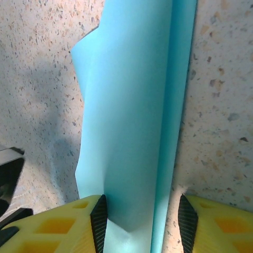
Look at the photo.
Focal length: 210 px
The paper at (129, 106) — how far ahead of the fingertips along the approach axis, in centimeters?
1.1 centimeters

